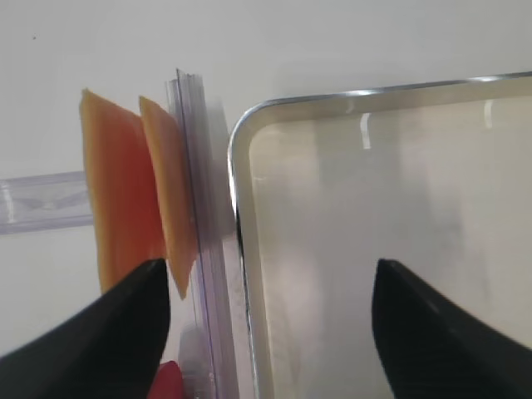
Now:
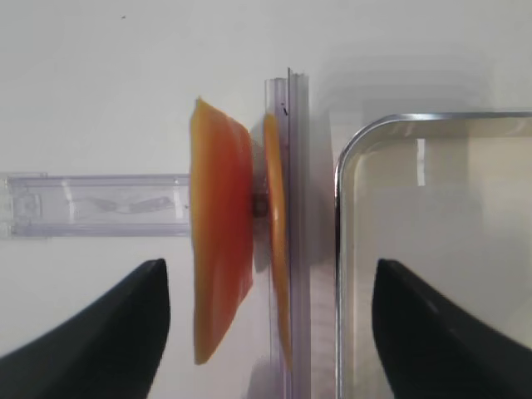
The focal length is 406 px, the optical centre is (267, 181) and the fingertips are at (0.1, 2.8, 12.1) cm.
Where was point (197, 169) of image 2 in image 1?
[89, 155]
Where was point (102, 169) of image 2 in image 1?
[29, 171]
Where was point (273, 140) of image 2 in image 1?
[150, 122]
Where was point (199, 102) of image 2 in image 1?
[86, 92]
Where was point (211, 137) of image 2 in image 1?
[100, 124]
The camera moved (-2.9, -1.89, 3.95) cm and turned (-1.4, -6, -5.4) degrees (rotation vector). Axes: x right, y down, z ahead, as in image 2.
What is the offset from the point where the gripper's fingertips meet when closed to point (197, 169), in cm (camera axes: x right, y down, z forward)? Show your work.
Match in image 1: (89, 155)
Lens distortion: small
Without the rotation = (89, 155) rotated by (1.4, 6, 5.4) degrees = (141, 132)
Parallax in x = 141 - 197 = -56 px
Pixels from centre = 141 - 267 = -126 px
Depth = (focal length · move right - pixels from centre · move ahead) / parallax = (406 · (-2.9) - (-126) · 3.95) / (-56) = (-1177.4 - (-497.7)) / (-56) = -679.7 / (-56) = 12.1 cm
Right of the camera = (x - centre x) · depth / focal length = (197 - 267) · 12.1 / 406 = -2.1 cm
Down from the camera = (y - centre y) · depth / focal length = (169 - 181) · 12.1 / 406 = -0.4 cm
From the fingertips = (right, down, depth) - fingertips = (-2.1, -0.4, 12.1) - (0.1, 2.8, 12.1) = (-2.2, -3.2, 0.0) cm
Between the fingers? no
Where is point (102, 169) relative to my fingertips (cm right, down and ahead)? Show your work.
Match in image 1: (29, 171)
Lens distortion: small
Without the rotation = (29, 171) rotated by (1.4, 6, 5.4) degrees = (85, 143)
Parallax in y = 143 - 169 = -26 px
Pixels from centre = 143 - 181 = -38 px
Depth = (focal length · move down - pixels from centre · move ahead) / parallax = (406 · (-1.89) - (-38) · 3.95) / (-26) = (-767.34 - (-150.1)) / (-26) = -617.24 / (-26) = 23.7 cm
Right of the camera = (x - centre x) · depth / focal length = (102 - 267) · 23.7 / 406 = -9.6 cm
Down from the camera = (y - centre y) · depth / focal length = (169 - 181) · 23.7 / 406 = -0.7 cm
From the fingertips = (right, down, depth) - fingertips = (-9.6, -0.7, 23.7) - (0.1, 2.8, 12.1) = (-9.7, -3.5, 11.6) cm
Between the fingers? no
